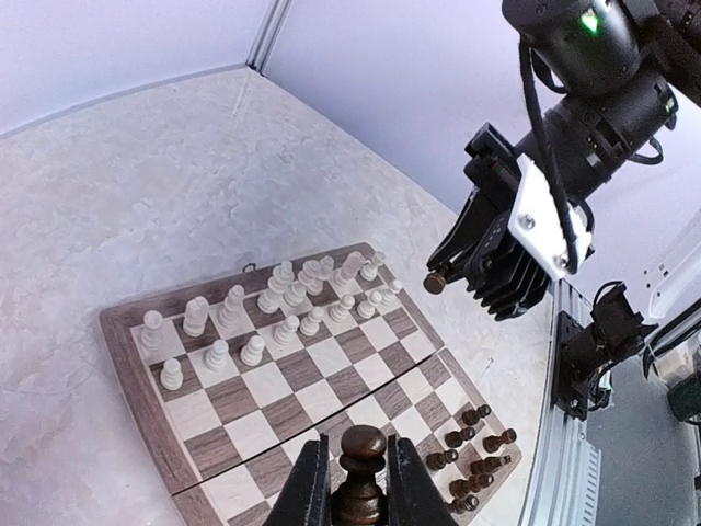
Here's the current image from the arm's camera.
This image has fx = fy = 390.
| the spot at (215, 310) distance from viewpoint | 29.4 cm |
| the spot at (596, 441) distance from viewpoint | 42.5 cm |
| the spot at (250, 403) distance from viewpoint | 25.9 cm |
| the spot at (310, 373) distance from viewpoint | 29.7 cm |
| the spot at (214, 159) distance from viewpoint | 44.7 cm |
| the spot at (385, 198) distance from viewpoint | 55.9 cm |
